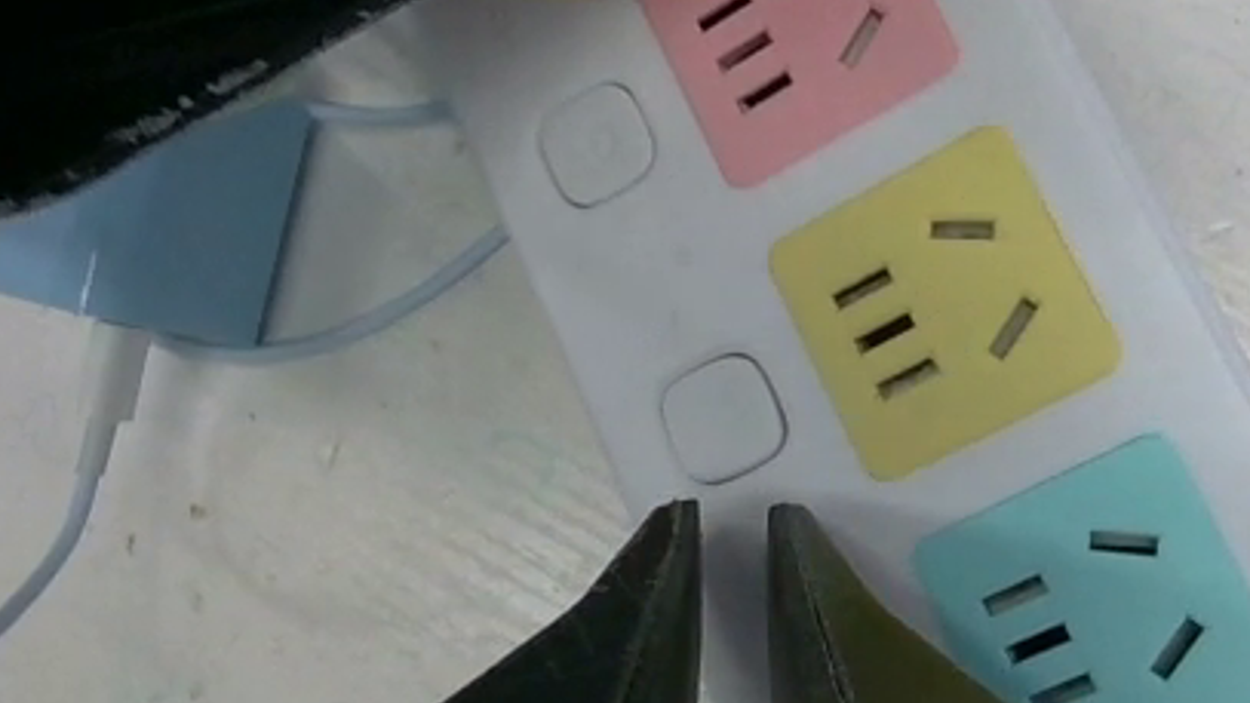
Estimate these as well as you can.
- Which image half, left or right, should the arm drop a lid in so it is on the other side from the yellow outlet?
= left
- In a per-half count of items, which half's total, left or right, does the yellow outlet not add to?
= left
